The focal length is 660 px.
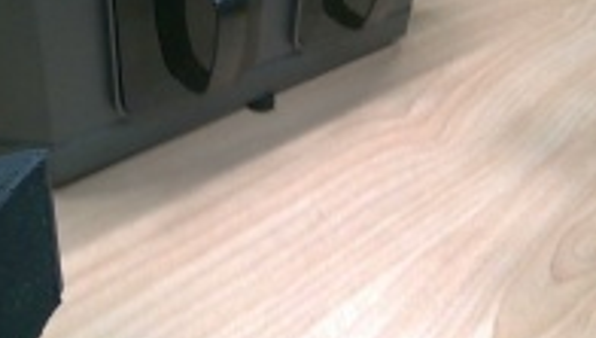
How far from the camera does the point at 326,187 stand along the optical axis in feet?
1.058

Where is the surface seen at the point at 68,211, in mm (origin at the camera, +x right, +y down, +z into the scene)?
(-102, 19, 288)

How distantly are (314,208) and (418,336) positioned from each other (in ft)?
0.257

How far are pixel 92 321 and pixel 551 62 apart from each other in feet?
1.144

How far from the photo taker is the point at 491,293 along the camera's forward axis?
0.281m

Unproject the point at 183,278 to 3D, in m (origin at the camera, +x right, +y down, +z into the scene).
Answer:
(-0.047, 0.044, 0.267)

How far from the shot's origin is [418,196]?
32.5cm

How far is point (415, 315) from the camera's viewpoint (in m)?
0.267

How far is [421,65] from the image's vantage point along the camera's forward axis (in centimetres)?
42.8

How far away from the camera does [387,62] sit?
42.9 cm

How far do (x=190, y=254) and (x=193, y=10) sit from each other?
0.102 meters

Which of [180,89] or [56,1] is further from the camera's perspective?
[180,89]

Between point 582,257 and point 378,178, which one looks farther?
point 378,178

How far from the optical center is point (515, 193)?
33.5 cm

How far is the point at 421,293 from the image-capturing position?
0.905ft

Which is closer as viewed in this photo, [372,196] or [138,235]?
[138,235]

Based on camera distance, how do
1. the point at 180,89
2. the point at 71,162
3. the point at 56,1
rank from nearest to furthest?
the point at 56,1
the point at 71,162
the point at 180,89

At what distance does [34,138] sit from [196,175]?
0.259 ft

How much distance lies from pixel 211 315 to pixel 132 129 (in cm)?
10.0

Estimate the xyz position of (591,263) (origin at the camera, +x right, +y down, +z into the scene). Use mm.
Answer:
(130, 42, 302)

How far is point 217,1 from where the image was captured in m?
0.258

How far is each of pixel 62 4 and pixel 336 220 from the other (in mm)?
150

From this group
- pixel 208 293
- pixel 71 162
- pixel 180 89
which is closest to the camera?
pixel 208 293
